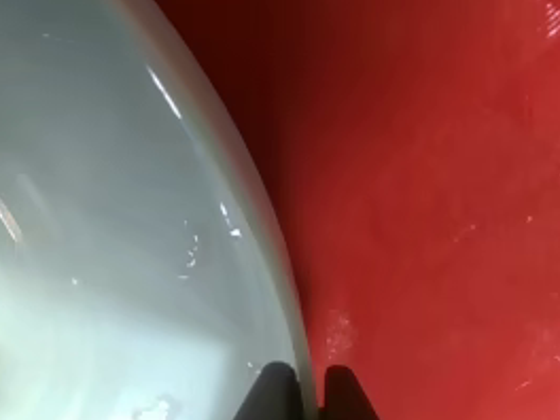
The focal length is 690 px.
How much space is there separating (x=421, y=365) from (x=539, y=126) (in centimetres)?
4.5

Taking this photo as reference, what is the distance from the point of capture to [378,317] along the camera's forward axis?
0.345ft

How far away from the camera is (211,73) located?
89 mm

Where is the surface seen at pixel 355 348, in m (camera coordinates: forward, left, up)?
(0.110, -0.012, -0.022)

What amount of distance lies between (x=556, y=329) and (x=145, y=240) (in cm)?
6.0

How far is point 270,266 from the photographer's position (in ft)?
0.328

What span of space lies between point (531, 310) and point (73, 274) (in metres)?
0.069

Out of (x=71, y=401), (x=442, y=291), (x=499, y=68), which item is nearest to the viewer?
(x=499, y=68)

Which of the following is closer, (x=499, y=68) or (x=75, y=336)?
(x=499, y=68)

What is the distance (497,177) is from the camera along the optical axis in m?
0.087

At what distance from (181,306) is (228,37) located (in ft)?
0.143

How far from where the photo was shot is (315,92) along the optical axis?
8.7 centimetres

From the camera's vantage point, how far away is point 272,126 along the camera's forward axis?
91mm

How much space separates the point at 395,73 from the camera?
82 millimetres

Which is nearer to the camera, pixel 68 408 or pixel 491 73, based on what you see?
pixel 491 73

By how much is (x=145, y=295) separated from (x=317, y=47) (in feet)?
0.160

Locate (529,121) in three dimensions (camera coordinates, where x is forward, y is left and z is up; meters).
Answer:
(0.081, -0.030, 0.011)

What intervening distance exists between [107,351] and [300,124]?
5.4 cm

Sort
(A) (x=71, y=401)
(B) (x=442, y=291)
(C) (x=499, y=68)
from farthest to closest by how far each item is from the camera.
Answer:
(A) (x=71, y=401) → (B) (x=442, y=291) → (C) (x=499, y=68)

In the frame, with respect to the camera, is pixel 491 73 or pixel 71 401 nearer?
pixel 491 73

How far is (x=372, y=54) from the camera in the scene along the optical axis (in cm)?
8.2

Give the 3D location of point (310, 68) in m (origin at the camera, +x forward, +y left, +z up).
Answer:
(0.085, -0.004, 0.018)

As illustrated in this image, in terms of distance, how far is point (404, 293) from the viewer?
0.101 meters
